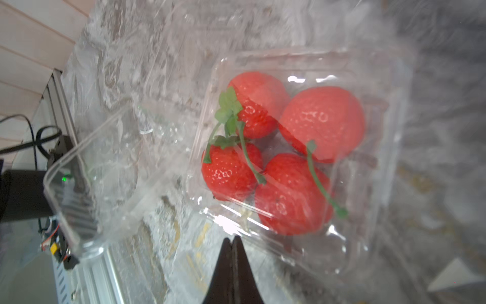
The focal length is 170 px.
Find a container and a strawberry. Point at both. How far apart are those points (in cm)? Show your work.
Container: pixel (331, 249), depth ≈ 9.7 cm
Strawberry: pixel (323, 116), depth ≈ 8.9 cm
Difference across the image ≈ 7.0 cm
Depth difference = 9.7 - 8.9 = 0.8 cm
Straight-line distance = √(difference across the image² + depth difference²) = √(7.0² + 0.8²) = 7.0 cm
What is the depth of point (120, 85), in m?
0.240
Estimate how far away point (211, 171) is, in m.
0.108
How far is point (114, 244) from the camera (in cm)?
19.5
